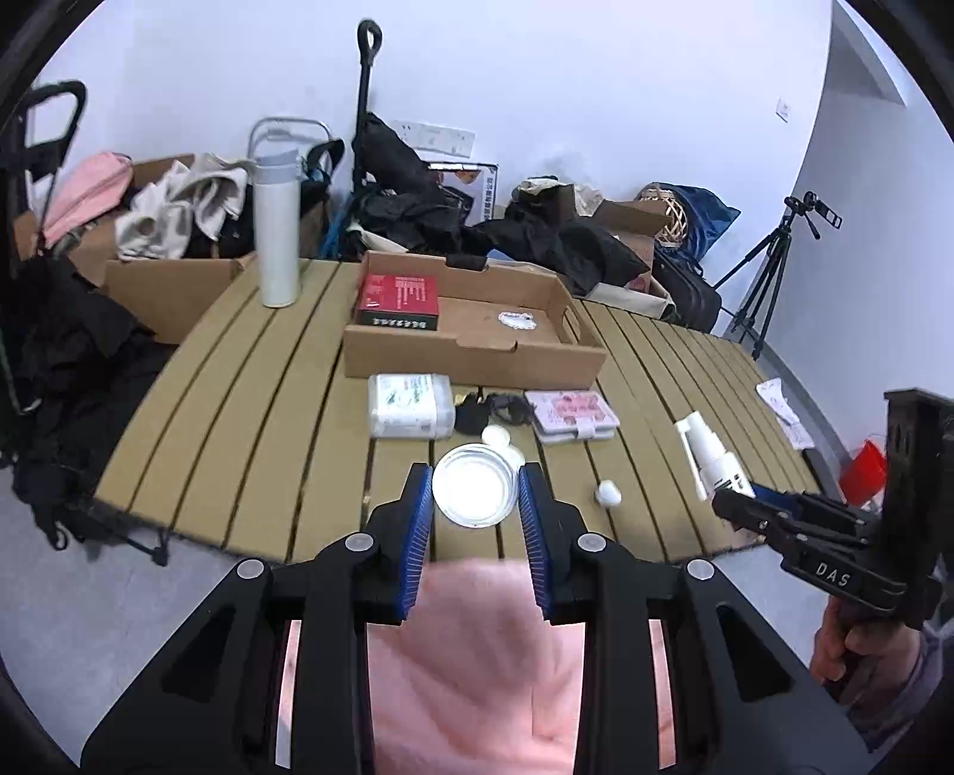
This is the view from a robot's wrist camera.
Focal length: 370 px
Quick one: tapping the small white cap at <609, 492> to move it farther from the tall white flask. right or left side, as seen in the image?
left
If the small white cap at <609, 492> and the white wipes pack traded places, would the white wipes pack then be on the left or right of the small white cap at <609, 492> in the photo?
right
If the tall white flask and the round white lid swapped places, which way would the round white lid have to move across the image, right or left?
left
